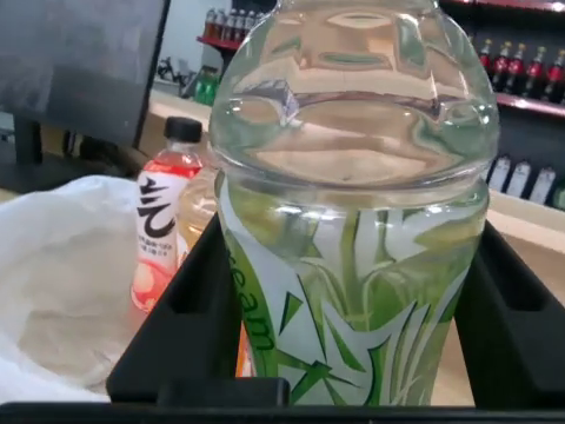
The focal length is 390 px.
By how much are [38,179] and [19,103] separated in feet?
0.44

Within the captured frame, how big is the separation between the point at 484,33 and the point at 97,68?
1.71 metres

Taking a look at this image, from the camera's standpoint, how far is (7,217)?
34.2 centimetres

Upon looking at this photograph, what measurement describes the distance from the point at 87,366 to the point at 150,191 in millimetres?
157

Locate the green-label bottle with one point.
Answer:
[353, 212]

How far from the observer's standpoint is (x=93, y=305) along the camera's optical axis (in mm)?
407

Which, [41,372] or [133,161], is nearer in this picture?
[41,372]

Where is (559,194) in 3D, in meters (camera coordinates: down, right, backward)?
(-0.075, 1.217, -1.603)

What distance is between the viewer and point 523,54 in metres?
1.64

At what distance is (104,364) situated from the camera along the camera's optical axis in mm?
343

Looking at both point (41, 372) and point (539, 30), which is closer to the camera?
point (41, 372)

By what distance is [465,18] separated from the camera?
1.73 metres

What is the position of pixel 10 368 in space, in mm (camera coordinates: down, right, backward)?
(106, -184, -282)

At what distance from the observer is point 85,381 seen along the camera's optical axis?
32.3 centimetres

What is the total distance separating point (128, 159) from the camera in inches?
33.80

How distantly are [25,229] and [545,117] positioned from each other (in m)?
2.06

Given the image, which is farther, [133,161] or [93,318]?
[133,161]

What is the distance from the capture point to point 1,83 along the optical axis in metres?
0.72
